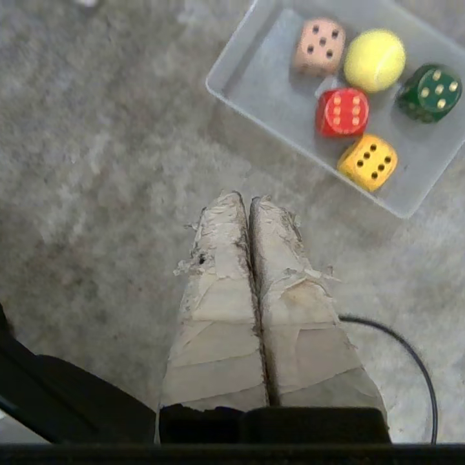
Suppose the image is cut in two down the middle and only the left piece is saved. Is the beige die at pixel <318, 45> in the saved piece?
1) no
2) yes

1

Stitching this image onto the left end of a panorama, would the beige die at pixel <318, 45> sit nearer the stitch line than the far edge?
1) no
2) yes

2

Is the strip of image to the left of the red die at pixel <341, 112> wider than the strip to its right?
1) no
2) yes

2

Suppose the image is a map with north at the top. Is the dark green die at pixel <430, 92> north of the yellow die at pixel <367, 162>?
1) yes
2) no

1

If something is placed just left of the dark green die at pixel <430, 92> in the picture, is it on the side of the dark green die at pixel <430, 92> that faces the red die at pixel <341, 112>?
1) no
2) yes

2

